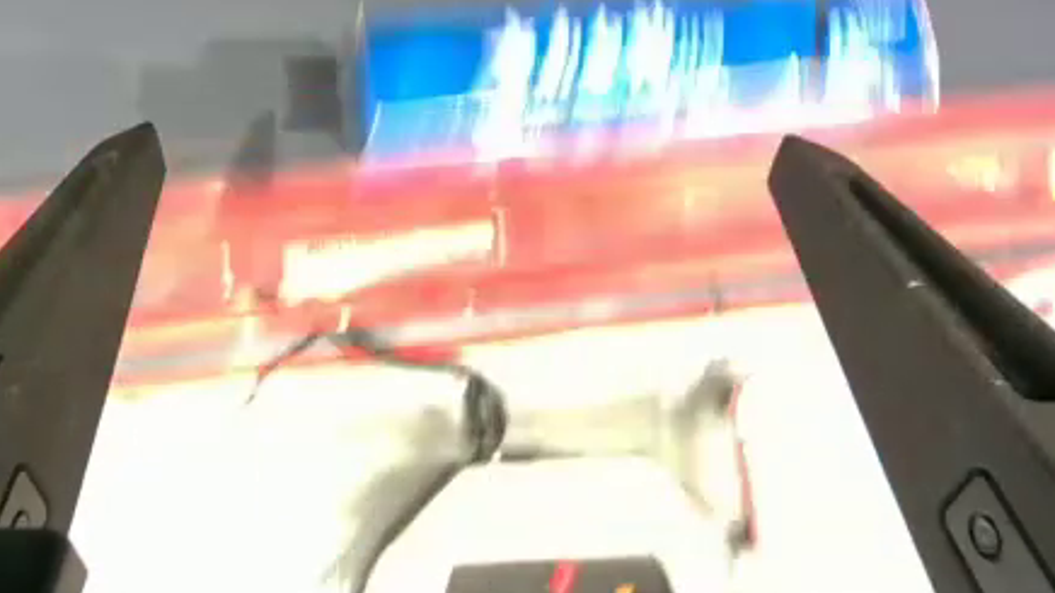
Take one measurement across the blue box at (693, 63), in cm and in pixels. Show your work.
Real size ≈ 18.1 cm
Endpoints: (359, 94), (932, 42)
Size in the image = sqrt((932 - 359)^2 + (94 - 42)^2) = 575 px
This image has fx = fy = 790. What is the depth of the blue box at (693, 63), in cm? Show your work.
Depth = focal length * real size / size in the image = 790 * 18.1 / 575 = 24.9 cm
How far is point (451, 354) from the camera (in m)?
0.274
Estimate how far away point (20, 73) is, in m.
0.260
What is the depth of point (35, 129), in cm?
25.5
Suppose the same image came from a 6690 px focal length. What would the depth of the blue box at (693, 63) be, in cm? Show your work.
Depth = focal length * real size / size in the image = 6690 * 18.1 / 575 = 210.6 cm
